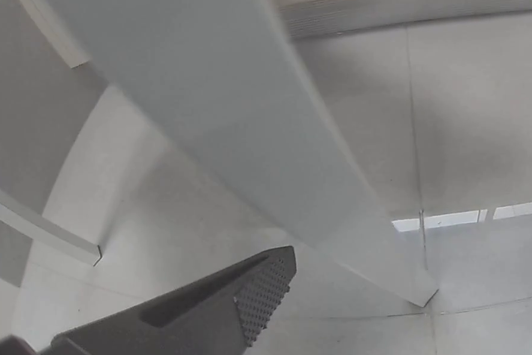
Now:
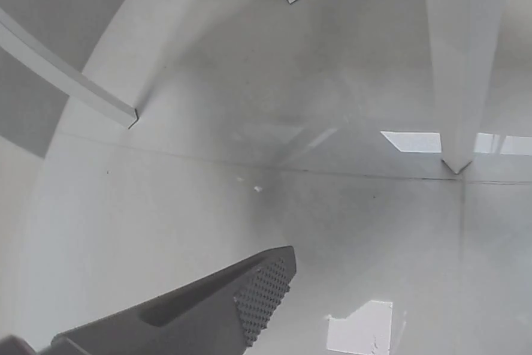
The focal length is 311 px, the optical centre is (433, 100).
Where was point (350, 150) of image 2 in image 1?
[309, 290]
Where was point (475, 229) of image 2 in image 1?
out of view
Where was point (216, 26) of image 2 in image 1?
[170, 154]
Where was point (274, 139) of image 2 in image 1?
hidden
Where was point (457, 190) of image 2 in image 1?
[426, 324]
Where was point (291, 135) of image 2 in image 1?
hidden
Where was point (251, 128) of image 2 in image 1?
[208, 269]
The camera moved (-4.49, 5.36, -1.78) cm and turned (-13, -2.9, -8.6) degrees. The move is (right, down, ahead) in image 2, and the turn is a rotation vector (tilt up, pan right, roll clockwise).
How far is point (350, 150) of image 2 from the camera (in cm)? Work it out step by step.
Match in image 1: (309, 290)
Lens distortion: too large to triangulate
Depth by eye ~ 34.4 cm
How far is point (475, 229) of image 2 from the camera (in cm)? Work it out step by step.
Match in image 1: out of view, so can't triangulate
Depth by eye ~ 30.0 cm
